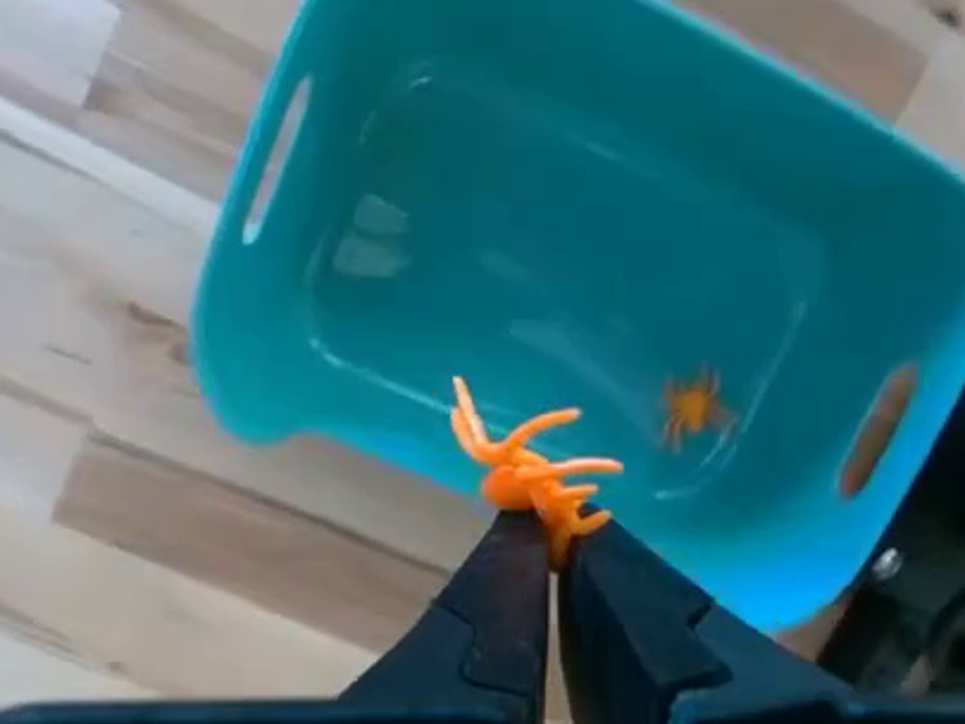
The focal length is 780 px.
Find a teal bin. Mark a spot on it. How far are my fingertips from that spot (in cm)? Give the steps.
Where the fingertips would meet: pixel (560, 538), depth: about 10.9 cm
Teal bin: pixel (604, 286), depth: about 28.4 cm
Ahead = object depth - fingertip depth = 28.4 - 10.9 = 17.5 cm
Right of the fingertips: about 3.3 cm
Down from the fingertips: about -6.2 cm
Straight-line distance = sqrt(ahead^2 + right^2 + down^2) = sqrt(17.5^2 + 3.3^2 + (-6.2)^2) = 18.9 cm
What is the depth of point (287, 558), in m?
0.298
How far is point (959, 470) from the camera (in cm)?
29.1
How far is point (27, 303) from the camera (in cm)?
26.9
